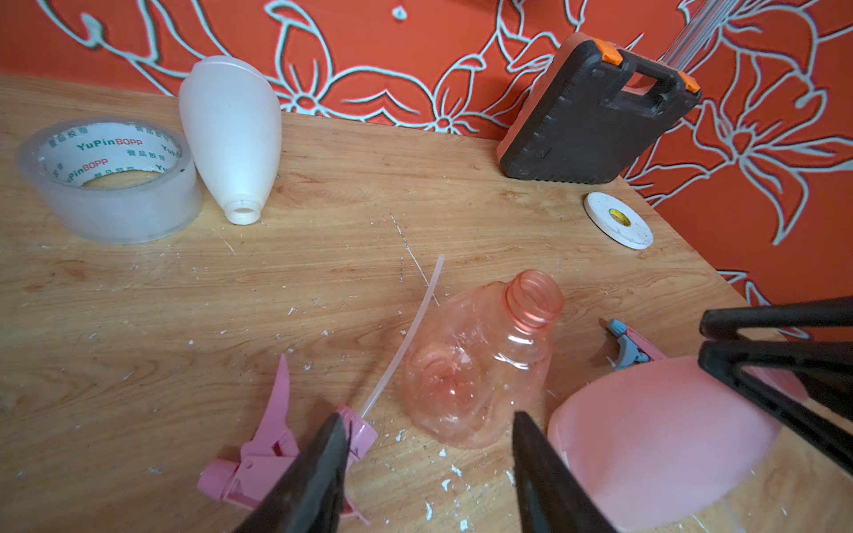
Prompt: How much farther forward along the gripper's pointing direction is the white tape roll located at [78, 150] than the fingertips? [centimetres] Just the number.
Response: 18.0

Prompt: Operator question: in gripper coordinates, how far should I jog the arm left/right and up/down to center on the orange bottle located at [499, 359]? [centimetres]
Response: right by 3.6 and down by 3.1

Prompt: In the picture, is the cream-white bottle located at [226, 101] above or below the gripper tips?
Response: Above.

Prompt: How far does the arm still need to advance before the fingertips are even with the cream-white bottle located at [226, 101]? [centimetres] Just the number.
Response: 20.8

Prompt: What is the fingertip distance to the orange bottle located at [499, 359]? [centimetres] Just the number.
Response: 7.6

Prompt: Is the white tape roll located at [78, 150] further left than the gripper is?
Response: Yes.

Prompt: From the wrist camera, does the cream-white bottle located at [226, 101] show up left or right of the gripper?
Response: left

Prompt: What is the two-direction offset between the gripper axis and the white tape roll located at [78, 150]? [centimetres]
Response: left by 27.5 and up by 5.3

